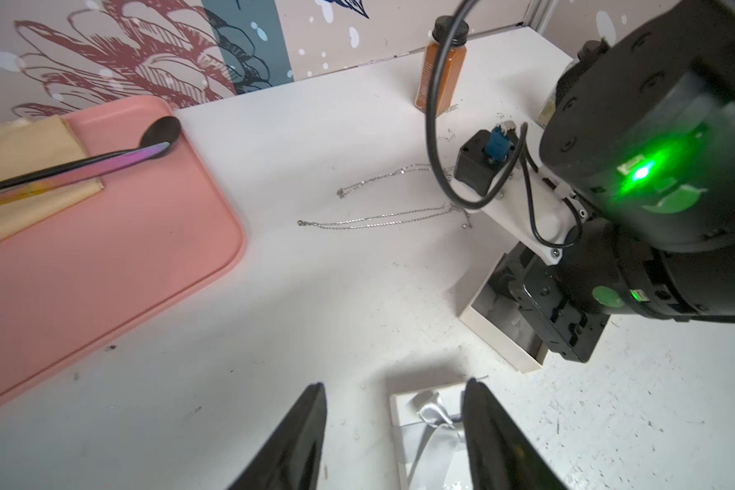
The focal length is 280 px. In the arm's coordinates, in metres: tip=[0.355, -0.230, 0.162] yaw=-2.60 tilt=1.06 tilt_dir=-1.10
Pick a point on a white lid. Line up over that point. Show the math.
White lid: pixel (428, 424)
Spot straight below the gripper: (369, 417)
Offset right in the image ≈ 0.038 m
Offset up in the image ≈ -0.005 m
Image right, in the arm's axes = (cos(yaw), sin(yaw)) = (cos(-2.60), sin(-2.60)) = (-0.857, -0.516)
Image up, in the arm's axes = (-sin(yaw), cos(yaw)) = (0.516, -0.857)
Move = offset right · image right + offset up · image up = 0.038 · (-0.857, -0.516) + (-0.005) · (0.516, -0.857) = (-0.035, -0.015) m
New position = tip + move = (0.355, -0.230) + (-0.035, -0.015) = (0.320, -0.245) m
Length of the move = √((-0.035)² + (-0.015)²) = 0.038 m
Lined up to begin with (within 0.02 m)? 0.038 ≥ 0.02, so no
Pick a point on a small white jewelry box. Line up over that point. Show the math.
Small white jewelry box: pixel (501, 337)
Spot straight below the gripper: (369, 417)
Offset right in the image ≈ 0.112 m
Offset up in the image ≈ 0.055 m
Image right, in the arm's axes = (cos(yaw), sin(yaw)) = (cos(-2.60), sin(-2.60)) = (-0.857, -0.516)
Image up, in the arm's axes = (-sin(yaw), cos(yaw)) = (0.516, -0.857)
Move = offset right · image right + offset up · image up = 0.112 · (-0.857, -0.516) + 0.055 · (0.516, -0.857) = (-0.068, -0.105) m
New position = tip + move = (0.355, -0.230) + (-0.068, -0.105) = (0.287, -0.335) m
Length of the move = √((-0.068)² + (-0.105)²) = 0.125 m
Lined up to begin with (within 0.02 m)? 0.125 ≥ 0.02, so no
